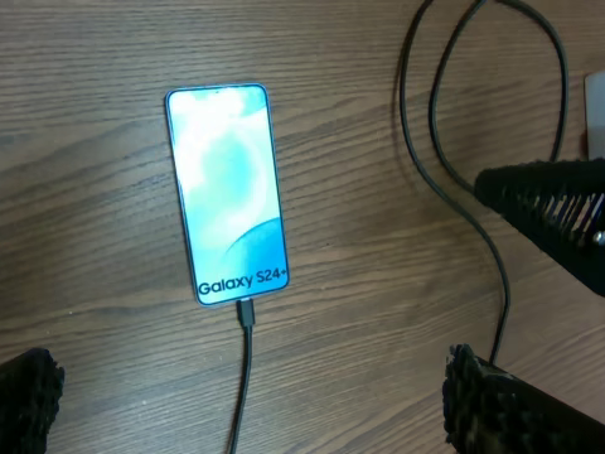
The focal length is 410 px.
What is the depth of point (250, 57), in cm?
30.8
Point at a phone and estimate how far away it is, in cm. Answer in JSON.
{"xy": [221, 131], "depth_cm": 29.8}
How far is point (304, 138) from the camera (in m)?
0.328
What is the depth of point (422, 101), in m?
0.363
